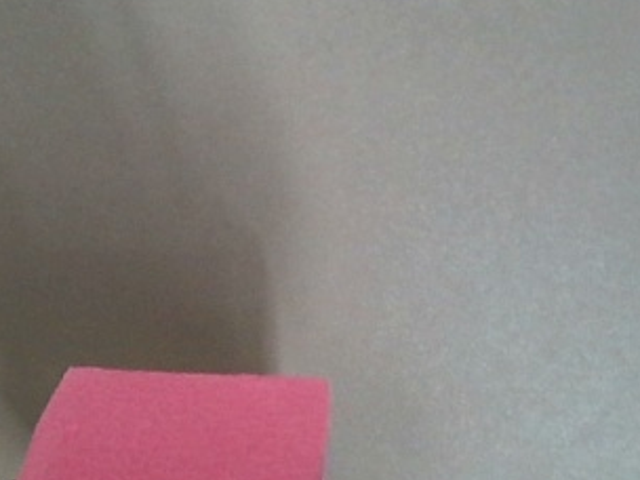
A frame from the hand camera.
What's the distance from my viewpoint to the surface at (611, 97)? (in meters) around 0.207 meters
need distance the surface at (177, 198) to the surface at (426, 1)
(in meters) around 0.078 meters
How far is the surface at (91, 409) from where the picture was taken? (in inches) around 6.6 inches
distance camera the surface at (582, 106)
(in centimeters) around 20.7 centimeters
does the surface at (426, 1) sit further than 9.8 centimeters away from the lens yes
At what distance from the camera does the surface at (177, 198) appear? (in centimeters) around 20.8 centimeters
